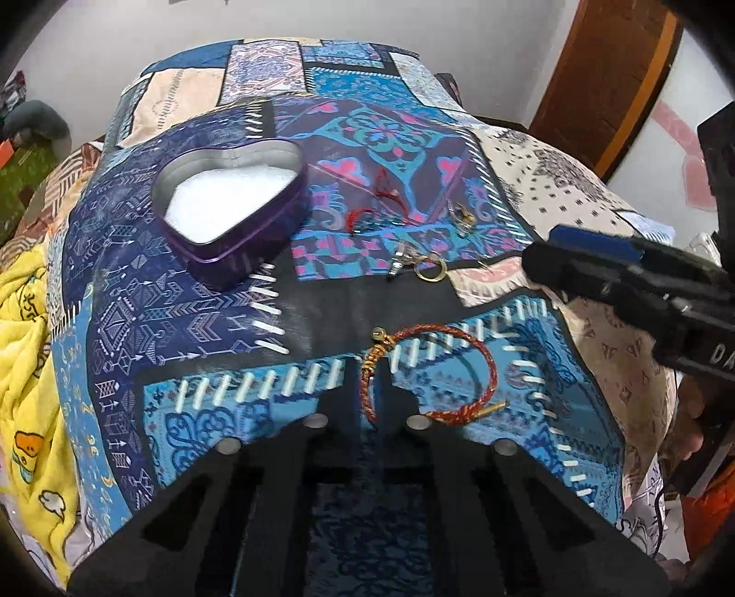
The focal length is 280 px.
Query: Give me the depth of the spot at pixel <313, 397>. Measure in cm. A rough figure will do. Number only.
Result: 11
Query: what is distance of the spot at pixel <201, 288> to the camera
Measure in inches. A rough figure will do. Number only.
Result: 5
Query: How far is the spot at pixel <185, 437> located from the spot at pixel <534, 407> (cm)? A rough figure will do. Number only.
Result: 16
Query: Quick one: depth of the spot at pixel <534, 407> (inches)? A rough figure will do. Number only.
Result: 4
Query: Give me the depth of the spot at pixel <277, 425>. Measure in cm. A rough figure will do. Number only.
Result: 10
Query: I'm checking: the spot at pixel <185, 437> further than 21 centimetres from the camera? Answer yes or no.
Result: No
